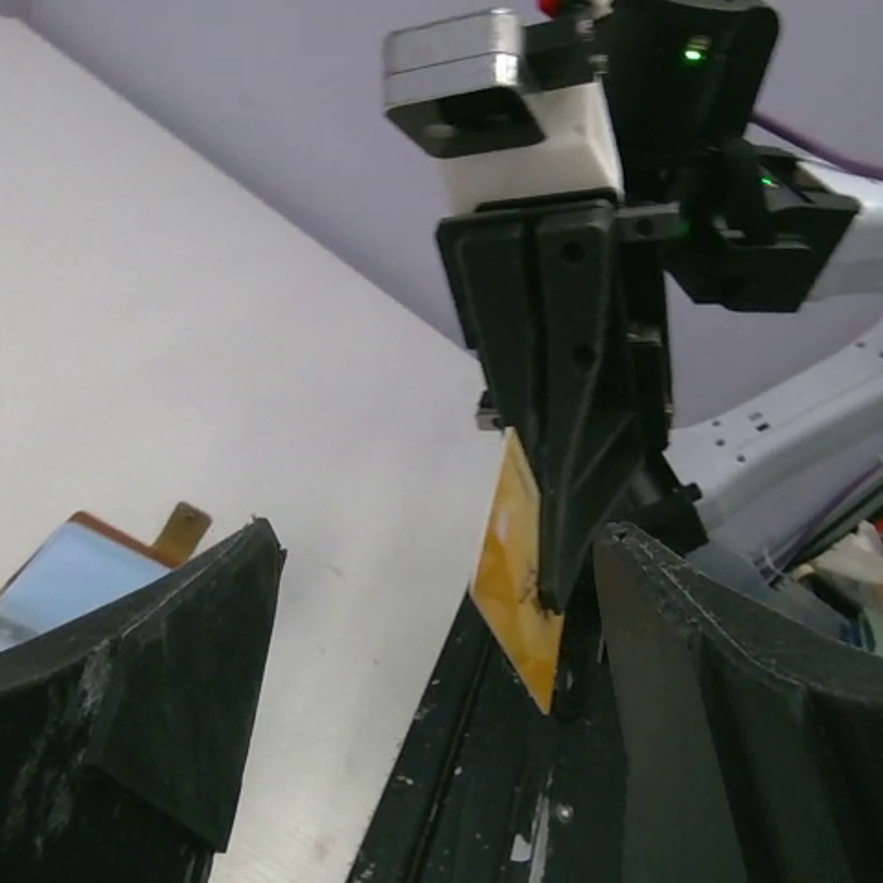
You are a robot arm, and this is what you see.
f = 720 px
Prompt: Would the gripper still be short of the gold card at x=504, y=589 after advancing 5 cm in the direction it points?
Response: No

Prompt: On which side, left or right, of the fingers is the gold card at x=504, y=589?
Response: Right

